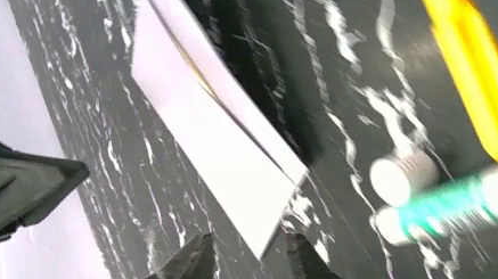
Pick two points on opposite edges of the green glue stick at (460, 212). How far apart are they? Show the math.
Real size: about 2.0 cm
Endpoints: (454, 181), (464, 230)
Apparent size = sqrt((464 - 454)^2 + (230 - 181)^2) = 50 px
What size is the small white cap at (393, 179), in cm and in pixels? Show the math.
Real size: about 2.8 cm
Endpoints: (376, 193), (427, 155)
Apparent size = sqrt((427 - 376)^2 + (193 - 155)^2) = 64 px
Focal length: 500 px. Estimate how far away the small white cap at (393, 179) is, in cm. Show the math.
Distance from the camera = focal length * real size / apparent size = 500 * 2.8 / 64 = 21.9 cm
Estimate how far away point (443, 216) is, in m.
0.200
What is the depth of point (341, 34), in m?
0.240
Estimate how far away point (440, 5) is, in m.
0.175
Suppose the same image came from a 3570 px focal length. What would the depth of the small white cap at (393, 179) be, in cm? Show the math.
Distance from the camera = focal length * real size / apparent size = 3570 * 2.8 / 64 = 156.2 cm
